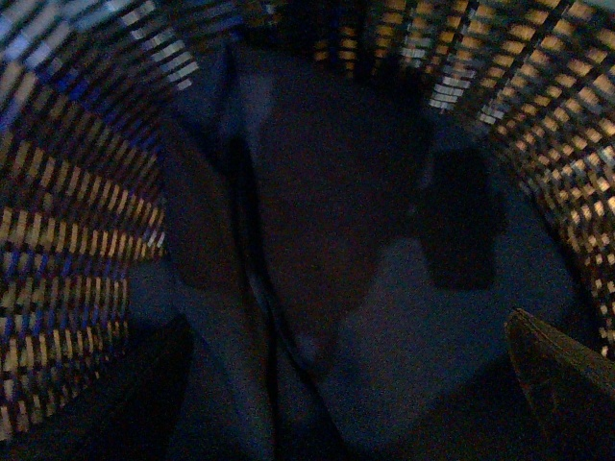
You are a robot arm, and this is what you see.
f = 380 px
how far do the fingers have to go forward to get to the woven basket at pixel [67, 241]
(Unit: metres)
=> Close to 0.104 metres.
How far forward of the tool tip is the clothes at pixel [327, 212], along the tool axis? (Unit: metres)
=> About 0.103 metres, forward only.
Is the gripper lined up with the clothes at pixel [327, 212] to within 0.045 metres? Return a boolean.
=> True
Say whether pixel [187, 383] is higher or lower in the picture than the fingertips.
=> Pixel [187, 383] is lower in the picture.
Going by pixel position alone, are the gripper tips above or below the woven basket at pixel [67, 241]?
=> In the frame, the gripper tips are below the woven basket at pixel [67, 241].
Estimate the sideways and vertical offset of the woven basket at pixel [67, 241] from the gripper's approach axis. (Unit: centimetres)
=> Shift 14.1 centimetres left and 3.9 centimetres down.
